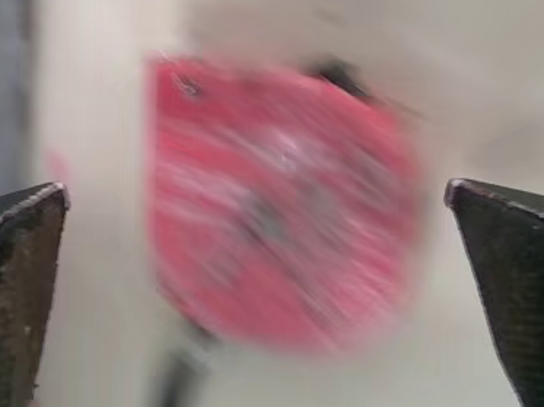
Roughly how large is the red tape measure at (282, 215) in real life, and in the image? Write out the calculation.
True span ≈ 5.2 cm
Edge pixels: (280, 345), (286, 70)
Span in the image = √((286 − 280)² + (345 − 70)²) = 275 px
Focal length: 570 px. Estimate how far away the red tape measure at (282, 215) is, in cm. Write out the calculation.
Distance from the camera = focal length × true span / span in the image = 570 × 5.2 / 275 = 10.8 cm
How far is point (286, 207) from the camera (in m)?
0.103
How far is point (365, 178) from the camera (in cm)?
9.8
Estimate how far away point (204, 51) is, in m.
0.126
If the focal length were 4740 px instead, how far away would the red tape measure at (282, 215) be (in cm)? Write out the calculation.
Distance from the camera = focal length × true span / span in the image = 4740 × 5.2 / 275 = 89.6 cm
